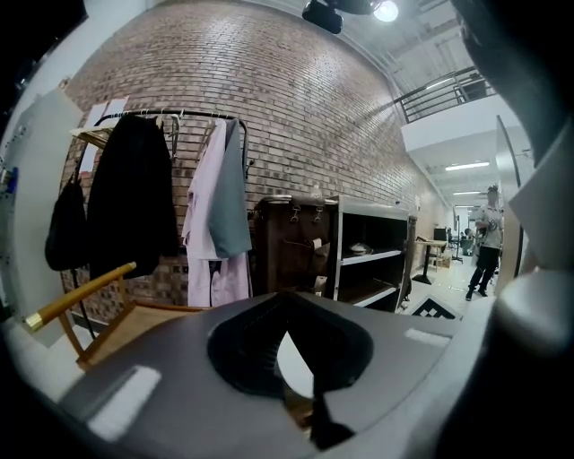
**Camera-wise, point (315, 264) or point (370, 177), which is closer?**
Point (315, 264)

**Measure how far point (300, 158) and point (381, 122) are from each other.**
2.01 metres

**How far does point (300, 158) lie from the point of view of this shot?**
1.02 metres

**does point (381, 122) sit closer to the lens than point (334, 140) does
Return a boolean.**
False

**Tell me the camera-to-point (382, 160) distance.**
1.59 metres

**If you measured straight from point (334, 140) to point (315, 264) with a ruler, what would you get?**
1.26 metres

